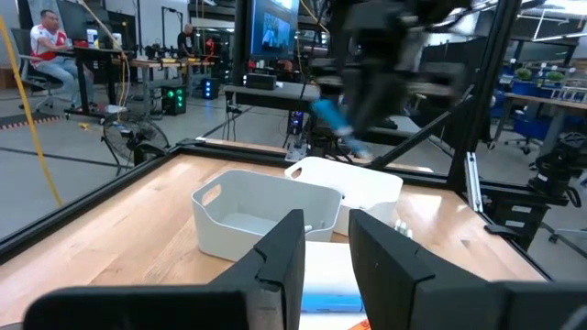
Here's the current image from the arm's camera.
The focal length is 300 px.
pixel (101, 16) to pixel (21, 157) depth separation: 95.7cm.
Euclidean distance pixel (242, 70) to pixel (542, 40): 443.5cm.
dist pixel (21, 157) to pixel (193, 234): 307.2cm.
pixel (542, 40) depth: 375.1cm.
